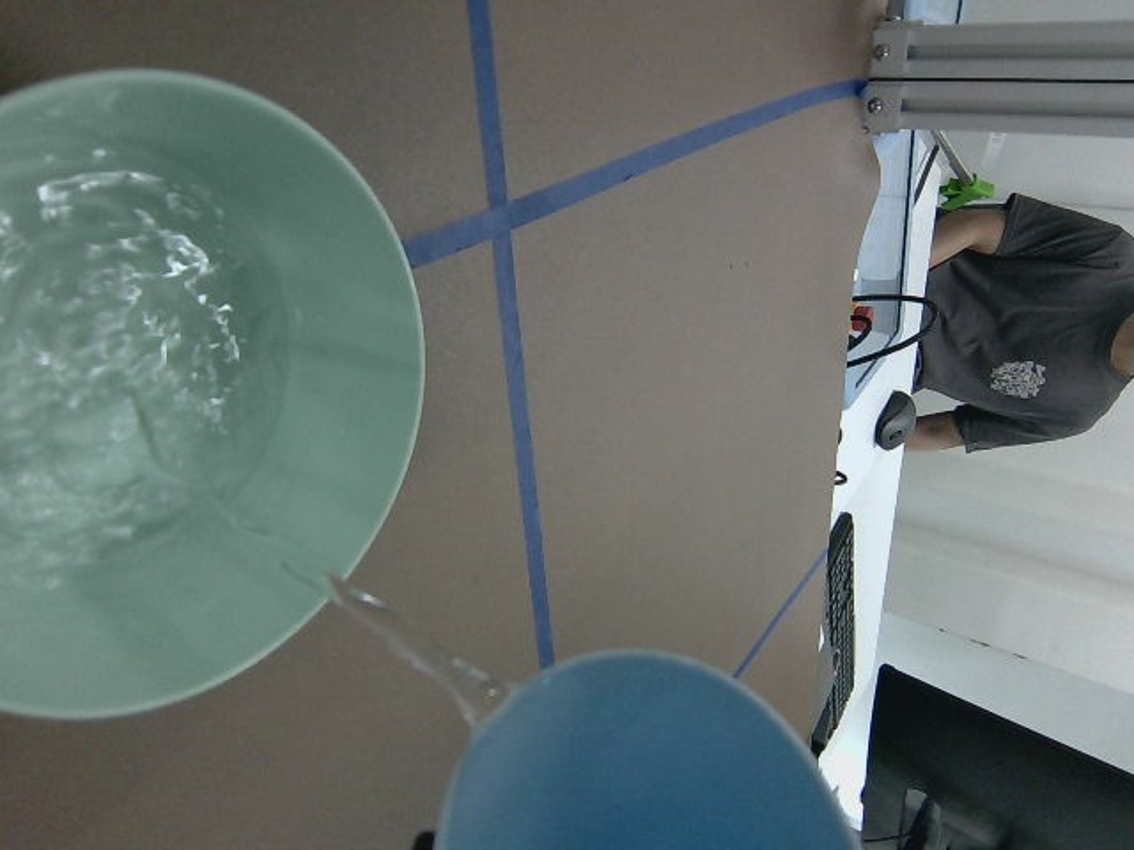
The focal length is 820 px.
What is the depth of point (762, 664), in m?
0.654
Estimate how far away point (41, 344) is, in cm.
16.9
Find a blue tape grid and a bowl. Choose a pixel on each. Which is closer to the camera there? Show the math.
Blue tape grid: at (505, 213), depth ~ 28.4 cm
Bowl: at (215, 355), depth ~ 19.9 cm
Comparison: 19.9 < 28.4
Closer to the camera: bowl
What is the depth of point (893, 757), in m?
0.967
